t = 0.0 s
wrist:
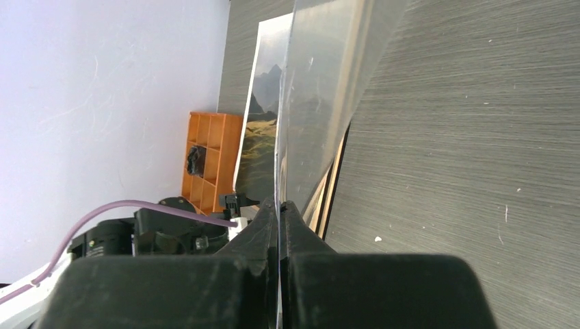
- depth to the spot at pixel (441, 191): 33 centimeters
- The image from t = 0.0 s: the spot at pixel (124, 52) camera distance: 75 centimeters
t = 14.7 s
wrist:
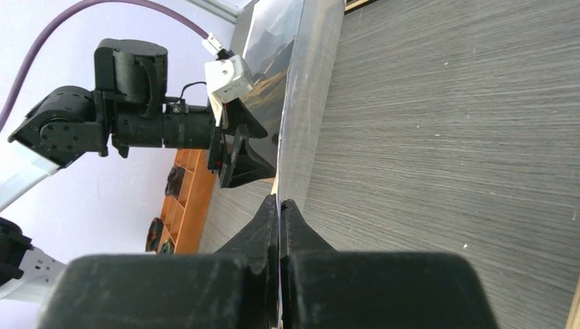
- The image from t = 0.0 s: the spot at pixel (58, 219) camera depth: 74 centimeters
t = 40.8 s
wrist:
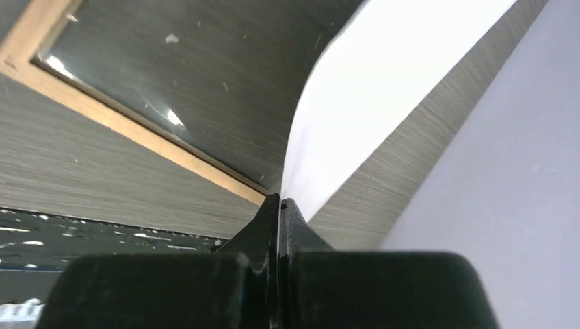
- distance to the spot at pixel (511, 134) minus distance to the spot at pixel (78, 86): 28 centimeters
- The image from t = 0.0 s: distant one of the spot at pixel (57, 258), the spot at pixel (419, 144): the spot at pixel (57, 258)
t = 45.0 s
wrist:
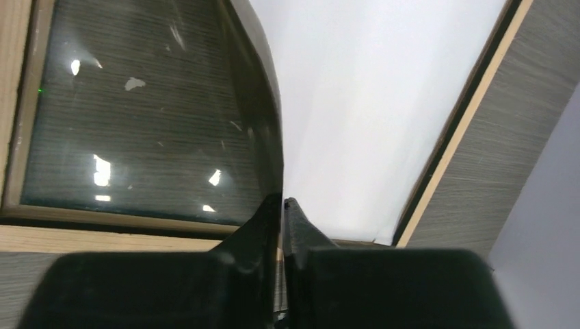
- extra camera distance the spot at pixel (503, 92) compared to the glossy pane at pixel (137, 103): 15 centimeters
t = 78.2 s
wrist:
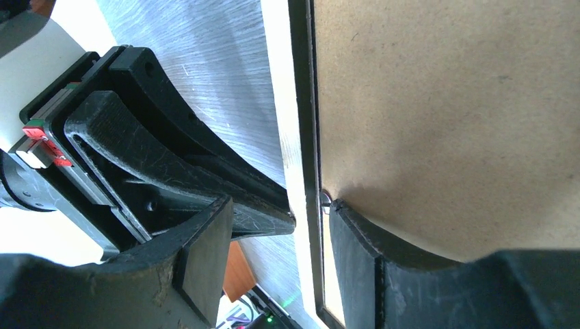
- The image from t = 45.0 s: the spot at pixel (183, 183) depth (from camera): 20 centimeters
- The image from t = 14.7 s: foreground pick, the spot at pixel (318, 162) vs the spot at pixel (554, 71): the spot at pixel (554, 71)
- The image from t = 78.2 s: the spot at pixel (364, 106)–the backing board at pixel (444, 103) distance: 3 centimeters
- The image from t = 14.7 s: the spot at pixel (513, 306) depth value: 18 centimeters
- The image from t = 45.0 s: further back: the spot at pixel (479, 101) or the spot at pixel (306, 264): the spot at pixel (479, 101)
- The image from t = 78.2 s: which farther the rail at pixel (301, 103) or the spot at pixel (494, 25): the rail at pixel (301, 103)
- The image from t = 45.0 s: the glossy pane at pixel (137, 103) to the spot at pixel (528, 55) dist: 39 centimeters
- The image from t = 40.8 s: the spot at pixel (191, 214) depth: 35 centimeters
